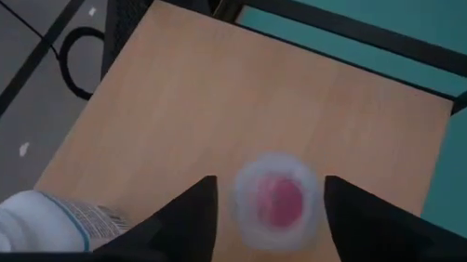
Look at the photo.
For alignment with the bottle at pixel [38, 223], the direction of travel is left.
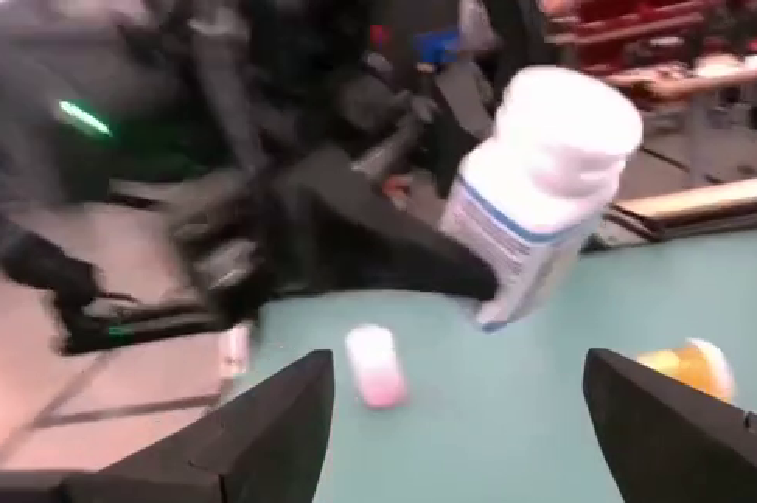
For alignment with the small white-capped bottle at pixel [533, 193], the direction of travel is right.
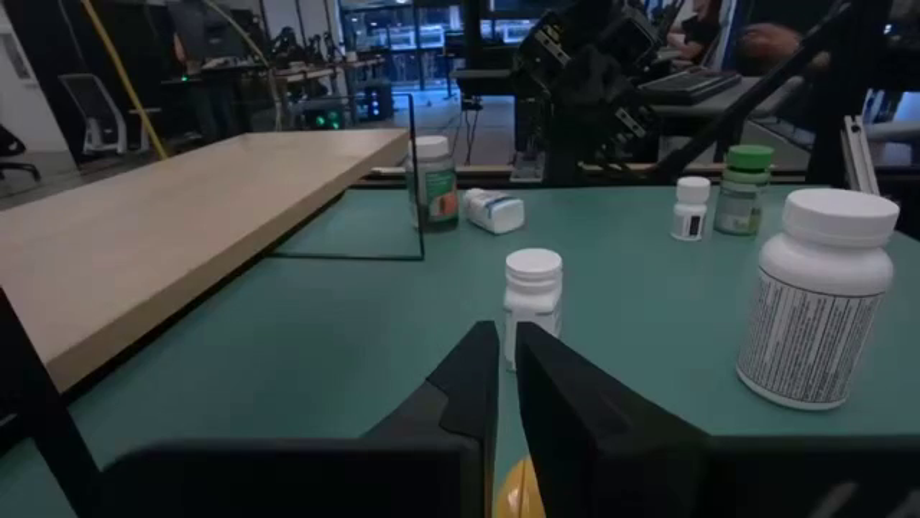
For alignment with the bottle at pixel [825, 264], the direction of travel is right.
